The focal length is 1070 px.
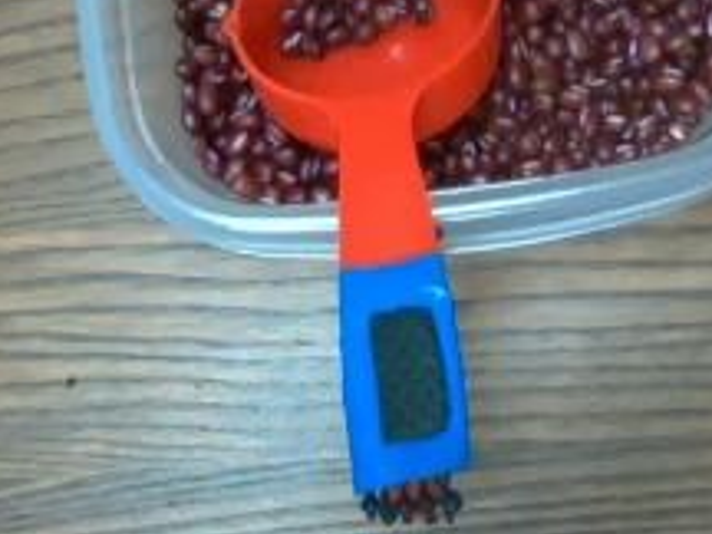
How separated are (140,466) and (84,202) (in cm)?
7.9

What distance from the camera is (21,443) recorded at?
0.31 metres

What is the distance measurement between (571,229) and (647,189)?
0.059 feet

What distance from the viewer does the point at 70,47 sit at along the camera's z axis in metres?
0.32

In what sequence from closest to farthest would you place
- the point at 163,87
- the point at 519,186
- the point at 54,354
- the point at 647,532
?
the point at 519,186 → the point at 163,87 → the point at 647,532 → the point at 54,354

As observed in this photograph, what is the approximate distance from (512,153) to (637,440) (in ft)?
0.28

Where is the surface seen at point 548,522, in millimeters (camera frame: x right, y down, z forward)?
(52, 69, 292)

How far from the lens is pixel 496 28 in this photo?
0.833 ft

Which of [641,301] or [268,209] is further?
[641,301]

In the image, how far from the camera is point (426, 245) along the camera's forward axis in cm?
21.5

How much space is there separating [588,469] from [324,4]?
0.465 ft

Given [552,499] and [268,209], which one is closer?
[268,209]

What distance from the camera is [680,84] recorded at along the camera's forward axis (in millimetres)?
260

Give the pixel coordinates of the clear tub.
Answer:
(591, 192)

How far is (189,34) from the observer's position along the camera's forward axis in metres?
0.27

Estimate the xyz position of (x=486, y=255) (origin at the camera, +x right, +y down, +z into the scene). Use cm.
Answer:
(3.5, -0.3, 29.8)

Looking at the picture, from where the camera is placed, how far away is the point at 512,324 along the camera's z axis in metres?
0.30

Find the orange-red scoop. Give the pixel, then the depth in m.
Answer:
(377, 41), 0.277 m

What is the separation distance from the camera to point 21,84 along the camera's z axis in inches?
12.42
